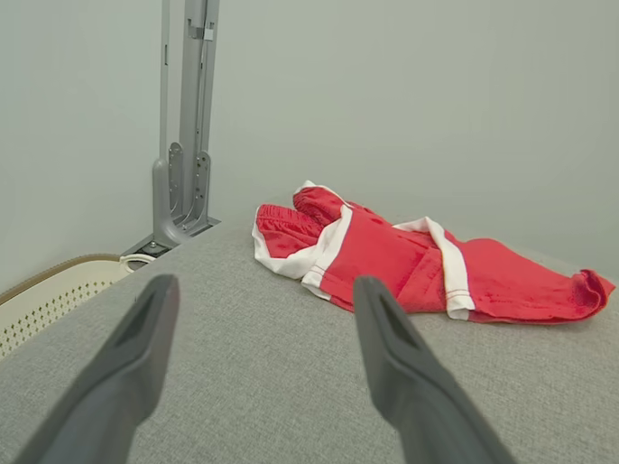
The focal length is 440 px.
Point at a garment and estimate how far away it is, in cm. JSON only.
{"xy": [329, 242], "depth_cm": 35.9}
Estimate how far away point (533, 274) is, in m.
0.347
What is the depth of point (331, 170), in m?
0.830
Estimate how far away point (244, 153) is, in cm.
89.2
